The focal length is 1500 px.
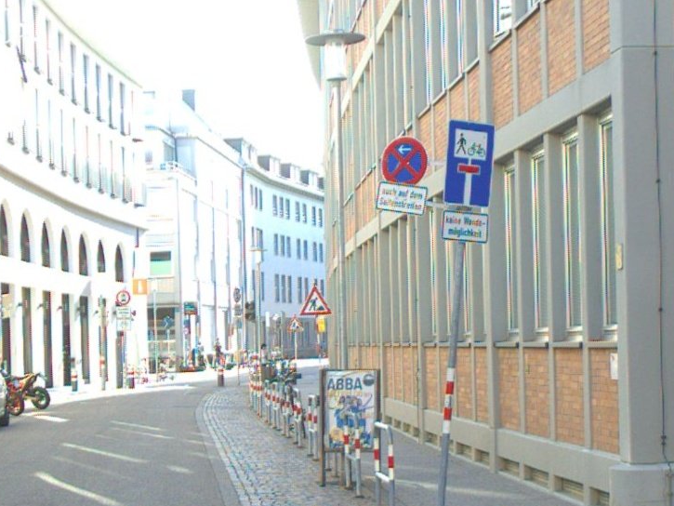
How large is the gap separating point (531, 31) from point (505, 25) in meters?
1.66

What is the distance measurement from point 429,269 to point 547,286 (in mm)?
6499

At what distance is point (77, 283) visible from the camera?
225ft

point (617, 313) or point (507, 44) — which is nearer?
point (617, 313)

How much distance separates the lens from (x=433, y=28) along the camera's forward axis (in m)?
21.3

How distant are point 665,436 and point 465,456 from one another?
23.7 feet

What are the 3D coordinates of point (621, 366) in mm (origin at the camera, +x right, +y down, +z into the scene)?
(2365, 899, 12549)

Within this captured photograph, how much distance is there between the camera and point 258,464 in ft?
63.9

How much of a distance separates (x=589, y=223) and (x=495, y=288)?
12.3 feet

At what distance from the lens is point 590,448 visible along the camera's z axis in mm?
13661

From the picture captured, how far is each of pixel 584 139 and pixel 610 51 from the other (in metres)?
0.98

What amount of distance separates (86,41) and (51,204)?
35.7ft

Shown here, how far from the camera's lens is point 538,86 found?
15.4 meters

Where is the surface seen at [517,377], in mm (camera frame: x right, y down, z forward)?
(1990, 1303, 16571)

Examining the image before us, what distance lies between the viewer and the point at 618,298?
13.0 m

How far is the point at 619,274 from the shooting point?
12.9 m

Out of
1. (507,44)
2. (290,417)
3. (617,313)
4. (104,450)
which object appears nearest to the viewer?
(617,313)

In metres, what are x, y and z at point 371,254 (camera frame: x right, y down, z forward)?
(0.69, 0.03, 30.07)

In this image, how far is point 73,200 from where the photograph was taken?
68498 mm

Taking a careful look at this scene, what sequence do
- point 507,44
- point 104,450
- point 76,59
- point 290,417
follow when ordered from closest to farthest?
point 507,44 < point 104,450 < point 290,417 < point 76,59

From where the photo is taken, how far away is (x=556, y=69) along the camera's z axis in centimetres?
1474

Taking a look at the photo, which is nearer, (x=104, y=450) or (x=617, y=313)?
(x=617, y=313)

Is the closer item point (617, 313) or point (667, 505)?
point (667, 505)
